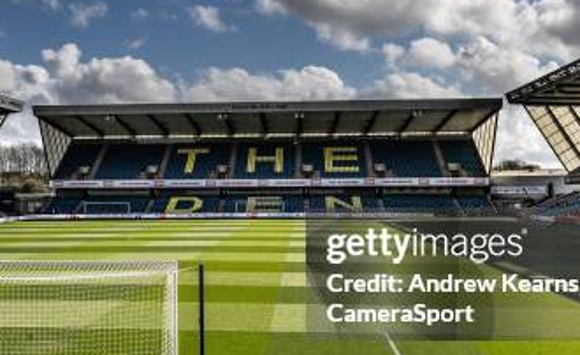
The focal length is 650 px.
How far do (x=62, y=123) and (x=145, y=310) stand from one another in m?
50.2

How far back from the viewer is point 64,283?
684 inches

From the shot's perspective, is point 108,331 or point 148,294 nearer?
point 108,331

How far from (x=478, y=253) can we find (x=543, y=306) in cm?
937

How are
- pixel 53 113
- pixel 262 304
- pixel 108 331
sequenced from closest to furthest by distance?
1. pixel 108 331
2. pixel 262 304
3. pixel 53 113

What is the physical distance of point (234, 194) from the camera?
61.4 meters

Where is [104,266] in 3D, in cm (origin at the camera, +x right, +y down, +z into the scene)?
(-604, 290, 2068)

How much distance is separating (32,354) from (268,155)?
174 ft

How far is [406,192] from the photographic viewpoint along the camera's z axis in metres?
61.7

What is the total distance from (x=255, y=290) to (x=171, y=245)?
13445 millimetres

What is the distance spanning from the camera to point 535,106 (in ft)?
181

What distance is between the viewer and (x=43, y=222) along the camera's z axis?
5292 centimetres

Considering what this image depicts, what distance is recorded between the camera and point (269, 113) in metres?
55.5

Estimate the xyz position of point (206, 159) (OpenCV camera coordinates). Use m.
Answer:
(-8.17, -1.80, 62.73)

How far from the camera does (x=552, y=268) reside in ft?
28.1

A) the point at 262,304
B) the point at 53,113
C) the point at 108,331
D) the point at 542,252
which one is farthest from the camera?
the point at 53,113

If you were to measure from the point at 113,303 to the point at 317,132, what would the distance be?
168 ft

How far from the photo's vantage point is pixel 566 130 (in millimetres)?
58254

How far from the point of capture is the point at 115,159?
206 feet

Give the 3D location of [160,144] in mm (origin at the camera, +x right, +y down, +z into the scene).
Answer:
(-13172, -3309, 65062)

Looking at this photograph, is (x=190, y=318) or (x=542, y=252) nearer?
(x=542, y=252)

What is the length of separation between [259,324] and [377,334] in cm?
239
